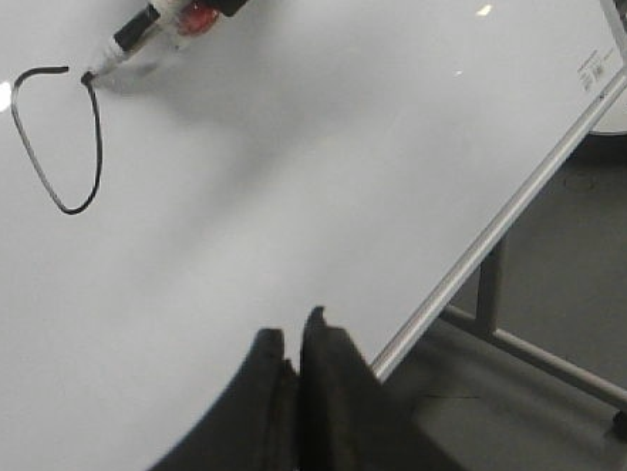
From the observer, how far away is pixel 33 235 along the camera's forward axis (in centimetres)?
37.1

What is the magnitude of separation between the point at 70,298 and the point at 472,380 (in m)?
1.131

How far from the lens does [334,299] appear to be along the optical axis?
1.615 feet

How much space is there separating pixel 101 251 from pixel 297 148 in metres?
0.153

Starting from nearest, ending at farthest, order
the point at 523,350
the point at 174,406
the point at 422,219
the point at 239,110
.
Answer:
the point at 174,406
the point at 239,110
the point at 422,219
the point at 523,350

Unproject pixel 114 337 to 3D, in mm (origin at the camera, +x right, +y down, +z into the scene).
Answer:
(-113, 58, 396)

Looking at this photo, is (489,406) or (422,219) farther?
(489,406)

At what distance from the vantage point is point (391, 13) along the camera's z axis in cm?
53.3

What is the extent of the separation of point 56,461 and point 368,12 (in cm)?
36.7

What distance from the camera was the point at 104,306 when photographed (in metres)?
0.393

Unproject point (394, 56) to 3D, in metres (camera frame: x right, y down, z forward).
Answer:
(0.062, -0.138, 0.534)

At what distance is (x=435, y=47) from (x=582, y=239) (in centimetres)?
119.7

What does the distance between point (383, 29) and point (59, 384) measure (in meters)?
0.339

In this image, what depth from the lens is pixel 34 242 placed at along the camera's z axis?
1.216 ft

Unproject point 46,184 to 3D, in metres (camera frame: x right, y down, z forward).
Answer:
(-0.144, -0.028, 0.375)

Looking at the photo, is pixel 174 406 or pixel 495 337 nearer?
pixel 174 406

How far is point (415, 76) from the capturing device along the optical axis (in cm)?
54.7

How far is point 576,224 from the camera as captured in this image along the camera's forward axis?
166.1 centimetres

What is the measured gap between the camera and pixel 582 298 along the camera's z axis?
1508 mm

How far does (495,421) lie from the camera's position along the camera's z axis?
131.9 centimetres

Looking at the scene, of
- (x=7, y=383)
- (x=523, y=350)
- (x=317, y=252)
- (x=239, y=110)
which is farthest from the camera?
(x=523, y=350)

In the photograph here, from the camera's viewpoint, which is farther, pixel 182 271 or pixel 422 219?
pixel 422 219

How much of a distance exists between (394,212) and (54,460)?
11.29 inches
